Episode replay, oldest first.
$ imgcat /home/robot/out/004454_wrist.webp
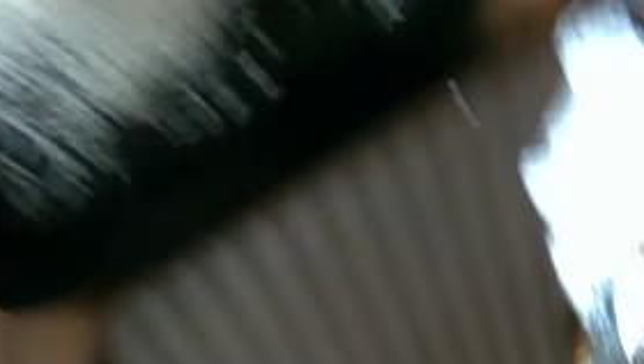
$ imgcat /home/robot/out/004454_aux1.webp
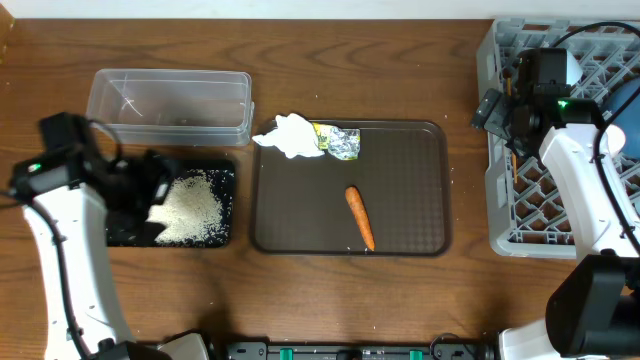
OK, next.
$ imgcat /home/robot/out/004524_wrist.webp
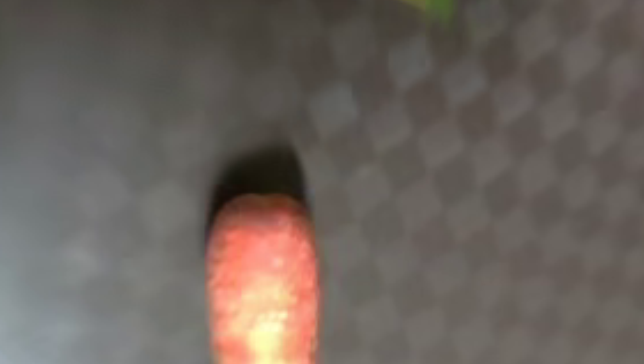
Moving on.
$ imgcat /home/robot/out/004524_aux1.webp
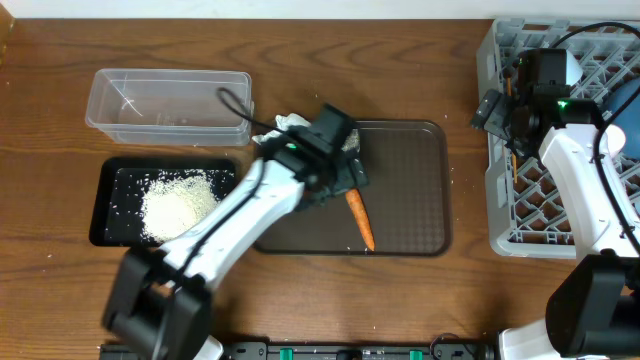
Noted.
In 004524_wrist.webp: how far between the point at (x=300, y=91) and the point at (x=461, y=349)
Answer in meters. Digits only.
0.099
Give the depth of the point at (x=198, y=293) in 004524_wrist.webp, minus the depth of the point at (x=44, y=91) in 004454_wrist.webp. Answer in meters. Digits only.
-0.038
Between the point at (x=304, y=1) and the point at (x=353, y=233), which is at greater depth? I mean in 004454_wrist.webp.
point at (x=353, y=233)
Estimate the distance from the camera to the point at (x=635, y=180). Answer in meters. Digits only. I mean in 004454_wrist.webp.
0.361
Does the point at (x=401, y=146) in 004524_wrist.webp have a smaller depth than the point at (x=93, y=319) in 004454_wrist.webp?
yes
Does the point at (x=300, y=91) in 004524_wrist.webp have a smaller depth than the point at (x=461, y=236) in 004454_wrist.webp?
yes
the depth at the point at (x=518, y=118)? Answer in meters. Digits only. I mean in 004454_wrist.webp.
0.336
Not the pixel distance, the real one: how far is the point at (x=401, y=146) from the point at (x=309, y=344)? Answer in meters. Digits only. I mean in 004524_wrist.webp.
0.060
